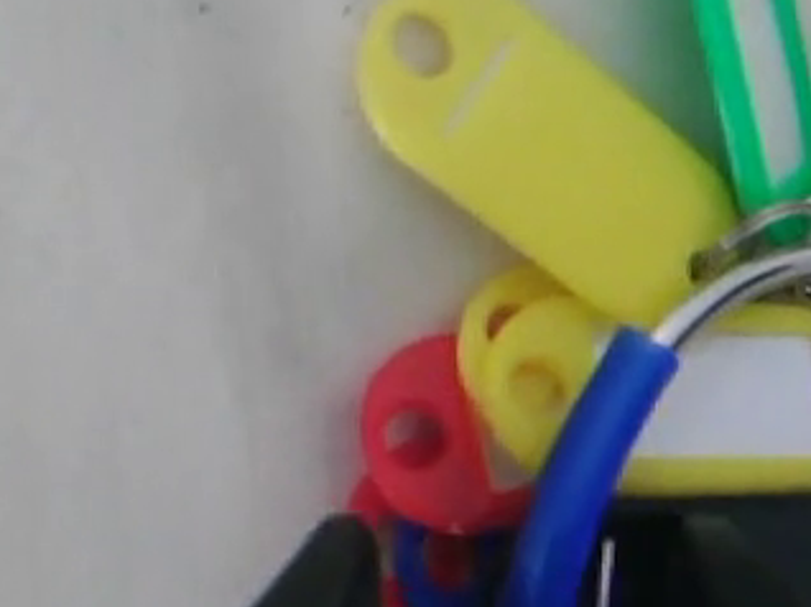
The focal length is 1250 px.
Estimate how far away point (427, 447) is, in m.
0.13
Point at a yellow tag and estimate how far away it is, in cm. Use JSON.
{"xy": [480, 98], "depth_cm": 12.9}
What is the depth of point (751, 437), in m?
0.14
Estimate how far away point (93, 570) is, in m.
0.13
